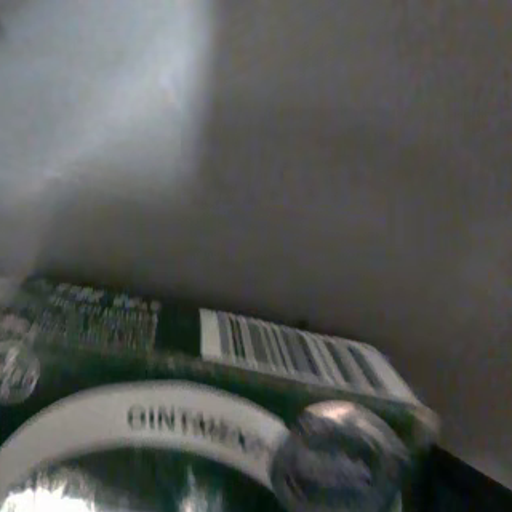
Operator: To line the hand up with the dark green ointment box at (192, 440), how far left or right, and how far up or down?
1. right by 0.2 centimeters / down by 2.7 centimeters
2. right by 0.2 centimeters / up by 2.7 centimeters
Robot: 2. right by 0.2 centimeters / up by 2.7 centimeters
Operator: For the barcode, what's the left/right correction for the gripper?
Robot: Right by 1.3 centimeters
